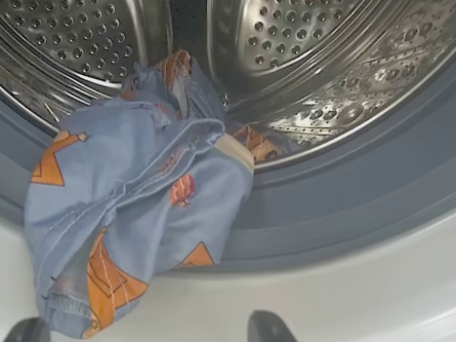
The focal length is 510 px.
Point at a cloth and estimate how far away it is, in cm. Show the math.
Position in the image: (142, 176)
Edges: (30, 250), (227, 134)
Size in pixels = √((227 - 30)² + (250 - 134)²) = 229 px
Physical size ≈ 10.3 cm
Distance from the camera = focal length × physical size / size in pixels = 510 × 10.3 / 229 = 22.9 cm
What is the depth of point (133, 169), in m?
0.22
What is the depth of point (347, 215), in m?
0.23
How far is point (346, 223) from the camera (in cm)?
22.9
